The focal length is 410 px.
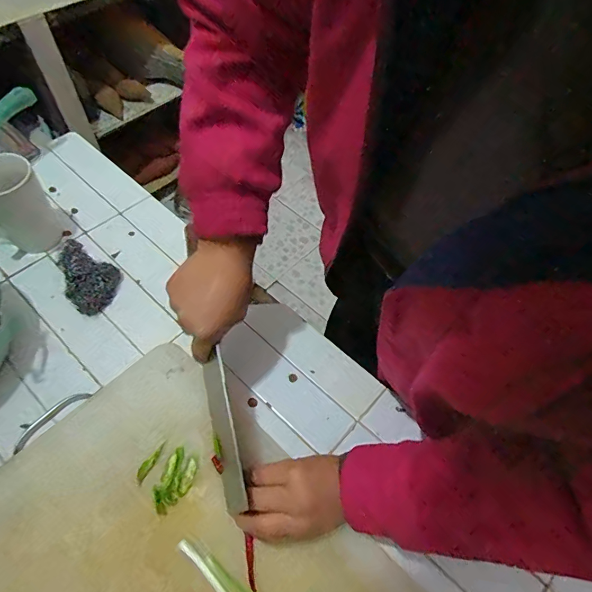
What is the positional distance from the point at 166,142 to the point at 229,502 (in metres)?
1.290

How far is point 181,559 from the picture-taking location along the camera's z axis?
391mm

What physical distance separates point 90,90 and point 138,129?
0.578ft

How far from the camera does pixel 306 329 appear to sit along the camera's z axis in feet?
1.808

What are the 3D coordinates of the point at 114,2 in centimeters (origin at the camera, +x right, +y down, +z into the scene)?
(-47.5, -76.7, 108.4)

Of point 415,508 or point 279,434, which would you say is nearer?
point 415,508

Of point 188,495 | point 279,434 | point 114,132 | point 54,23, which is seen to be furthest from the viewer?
point 114,132

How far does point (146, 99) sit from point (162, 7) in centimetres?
25.7

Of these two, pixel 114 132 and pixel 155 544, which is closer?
pixel 155 544

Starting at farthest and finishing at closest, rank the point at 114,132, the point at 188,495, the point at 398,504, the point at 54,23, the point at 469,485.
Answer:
the point at 114,132
the point at 54,23
the point at 188,495
the point at 398,504
the point at 469,485

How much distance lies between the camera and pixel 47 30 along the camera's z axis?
0.982 meters

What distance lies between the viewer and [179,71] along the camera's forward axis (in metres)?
1.349

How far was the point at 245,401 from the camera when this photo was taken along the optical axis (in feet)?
1.622

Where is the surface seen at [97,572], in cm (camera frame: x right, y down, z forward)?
(-18.2, 25.5, 38.1)

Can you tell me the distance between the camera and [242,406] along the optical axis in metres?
0.491

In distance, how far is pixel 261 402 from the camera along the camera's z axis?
49.7 centimetres

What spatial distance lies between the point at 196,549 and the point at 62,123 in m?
1.248

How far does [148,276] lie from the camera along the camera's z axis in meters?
0.581

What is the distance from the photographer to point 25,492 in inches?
16.41

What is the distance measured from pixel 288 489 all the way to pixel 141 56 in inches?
52.58

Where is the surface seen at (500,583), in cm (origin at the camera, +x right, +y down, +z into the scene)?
(19.9, 27.9, 40.2)

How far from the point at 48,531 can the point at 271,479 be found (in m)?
0.223
